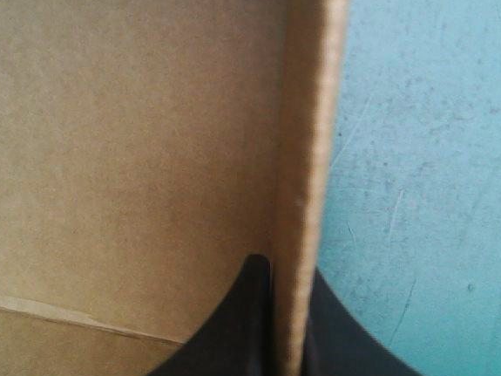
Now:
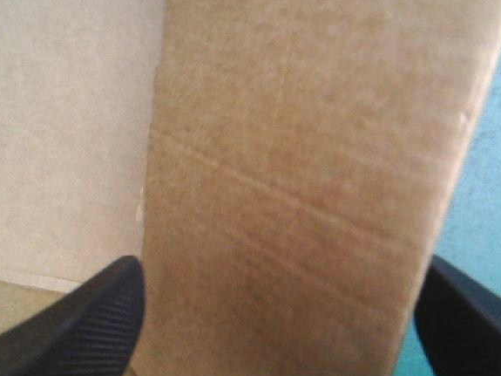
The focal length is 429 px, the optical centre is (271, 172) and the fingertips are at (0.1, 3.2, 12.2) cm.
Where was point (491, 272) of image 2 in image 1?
[439, 274]
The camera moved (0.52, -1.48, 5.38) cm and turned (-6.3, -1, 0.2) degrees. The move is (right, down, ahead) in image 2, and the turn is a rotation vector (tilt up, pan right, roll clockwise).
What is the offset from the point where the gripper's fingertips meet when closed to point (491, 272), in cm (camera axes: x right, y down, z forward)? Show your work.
Match in image 1: (439, 274)
Lens distortion: small
Without the rotation = (439, 274) rotated by (6.3, 1, -0.2) degrees = (445, 225)
Shift in y = 225 - 272 = -47 px
Pixels from centre = 225 - 172 = 53 px
Depth = (focal length × move down - pixels from centre × move ahead) / shift = (429 × (-1.48) - 53 × 5.38) / (-47) = (-634.92 - 285.14) / (-47) = -920.06 / (-47) = 19.6 cm
Right of the camera ≈ 9.9 cm
Down from the camera ≈ 4.5 cm
From the fingertips = (right, down, depth) - fingertips = (9.9, 4.5, 19.6) - (0.1, 3.2, 12.2) = (9.8, 1.3, 7.4) cm
Between the fingers? no
